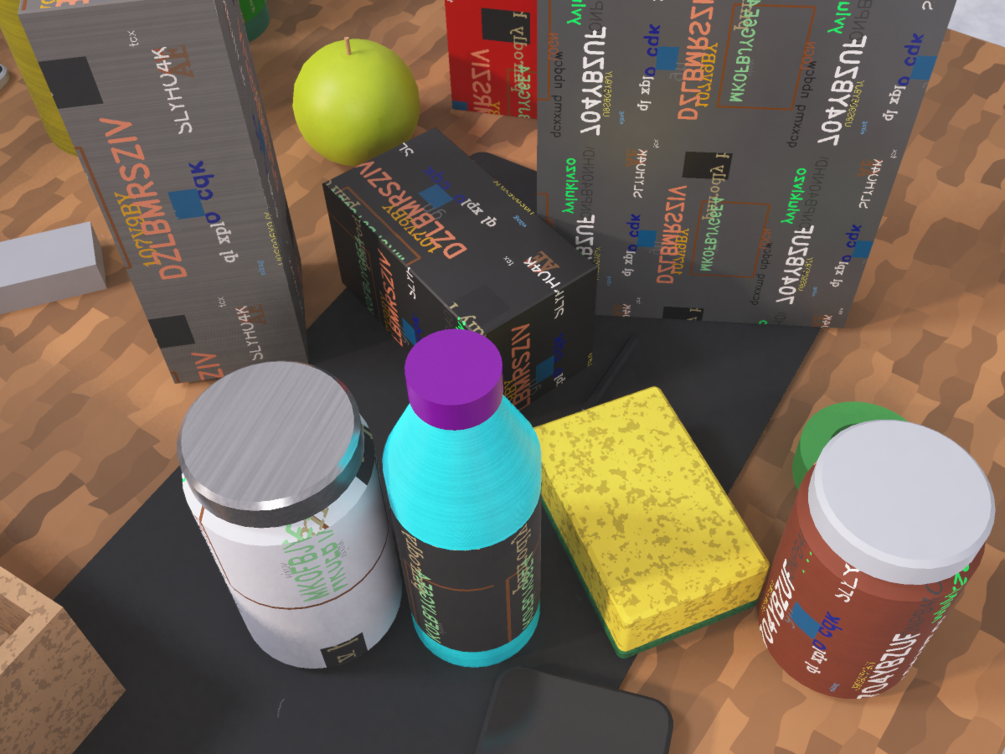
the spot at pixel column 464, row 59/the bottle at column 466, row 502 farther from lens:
The spot at pixel column 464, row 59
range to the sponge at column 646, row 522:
44.3 cm
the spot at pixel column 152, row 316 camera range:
49.8 cm
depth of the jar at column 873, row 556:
35.2 cm
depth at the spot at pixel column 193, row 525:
48.8 cm
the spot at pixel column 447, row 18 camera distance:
62.0 cm
